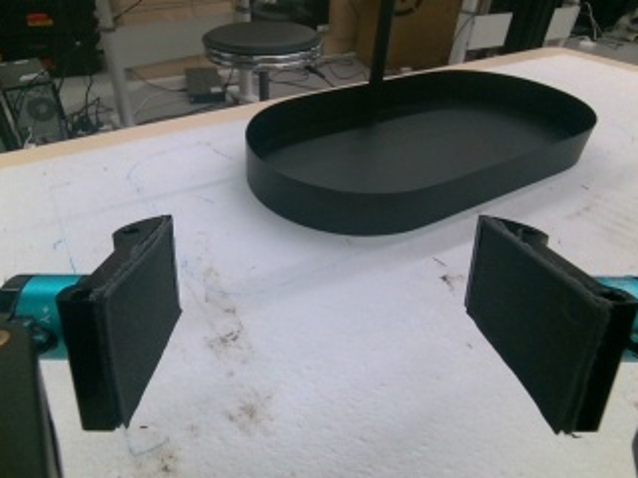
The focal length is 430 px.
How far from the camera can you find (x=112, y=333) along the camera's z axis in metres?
0.071

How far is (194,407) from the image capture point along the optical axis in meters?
0.171

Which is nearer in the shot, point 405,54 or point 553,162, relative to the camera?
point 553,162

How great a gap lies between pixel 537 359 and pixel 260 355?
13.1 centimetres

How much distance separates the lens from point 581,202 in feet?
1.057

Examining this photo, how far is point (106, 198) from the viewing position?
287 mm

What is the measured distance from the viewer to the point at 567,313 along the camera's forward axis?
0.254 feet

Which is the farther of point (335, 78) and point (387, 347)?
point (335, 78)

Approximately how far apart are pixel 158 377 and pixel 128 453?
0.033 metres

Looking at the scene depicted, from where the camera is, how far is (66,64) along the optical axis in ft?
7.188

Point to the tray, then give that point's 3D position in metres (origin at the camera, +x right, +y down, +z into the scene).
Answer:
(419, 170), at (0.076, -0.053, 0.339)

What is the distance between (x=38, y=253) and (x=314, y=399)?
0.180 m

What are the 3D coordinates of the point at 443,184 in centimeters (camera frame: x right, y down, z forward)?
(7.4, -3.3, 26.7)

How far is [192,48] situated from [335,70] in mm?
900

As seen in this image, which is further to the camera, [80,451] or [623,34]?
[623,34]

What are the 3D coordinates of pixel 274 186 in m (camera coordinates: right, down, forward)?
(-0.029, -0.033, 0.271)

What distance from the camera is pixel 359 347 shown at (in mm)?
201

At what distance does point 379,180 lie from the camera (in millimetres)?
322
